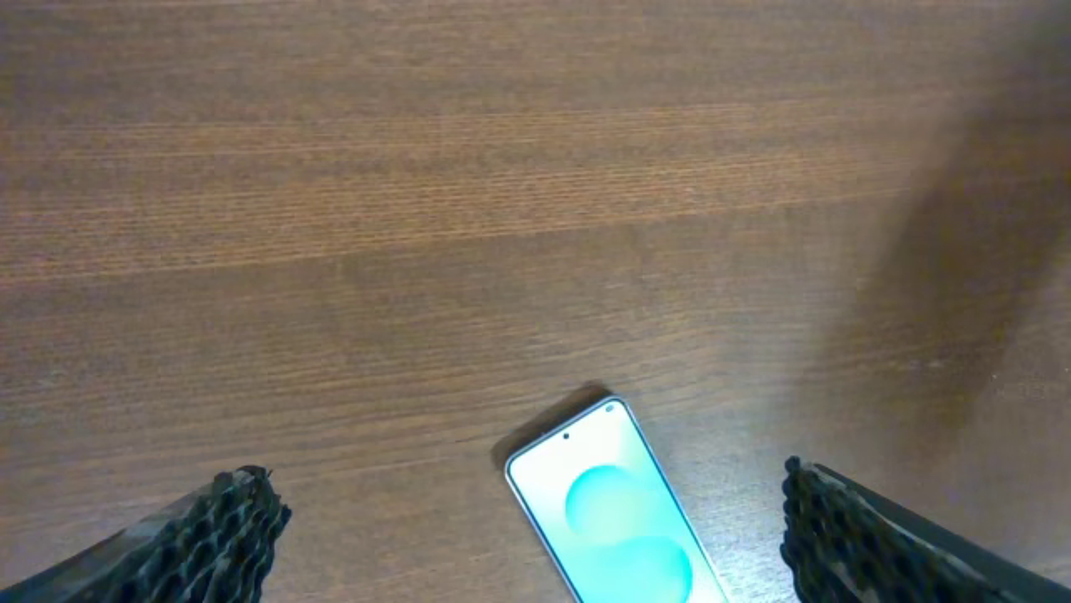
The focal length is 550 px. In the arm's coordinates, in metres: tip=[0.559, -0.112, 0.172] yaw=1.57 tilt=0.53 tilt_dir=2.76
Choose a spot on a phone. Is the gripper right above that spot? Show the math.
Phone: at (593, 491)
Where the gripper would land: (458, 383)
Error right in the picture ≈ 0.067 m
Error up in the picture ≈ -0.055 m
Picture right, in the arm's axes = (cos(yaw), sin(yaw)) = (cos(1.57), sin(1.57)) = (0.001, 1.000)
Picture up, in the arm's axes = (-sin(yaw), cos(yaw)) = (-1.000, 0.001)
Move = error right × picture right + error up × picture up = 0.067 × (0.001, 1.000) + (-0.055) × (-1.000, 0.001) = (0.055, 0.067) m
Target = tip + move = (0.559, -0.112) + (0.055, 0.067) = (0.614, -0.045) m
Distance to move = √(0.055² + 0.067²) = 0.087 m
Lined up (within 0.02 m)? 0.087 ≥ 0.02, so no
